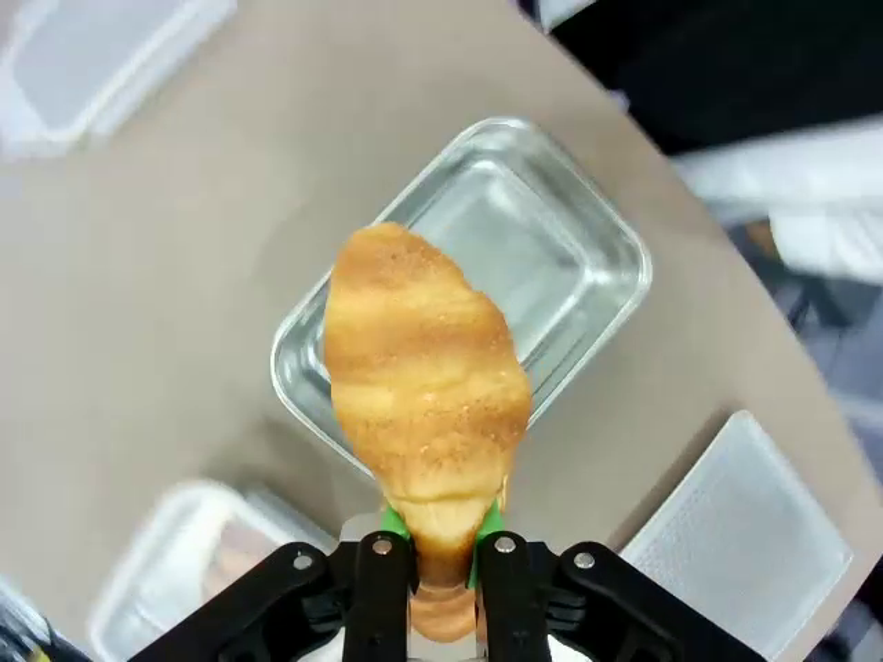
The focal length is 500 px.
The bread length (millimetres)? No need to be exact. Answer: ~71 mm.
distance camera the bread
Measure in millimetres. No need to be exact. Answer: ~108 mm.
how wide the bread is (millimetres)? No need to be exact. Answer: ~44 mm.
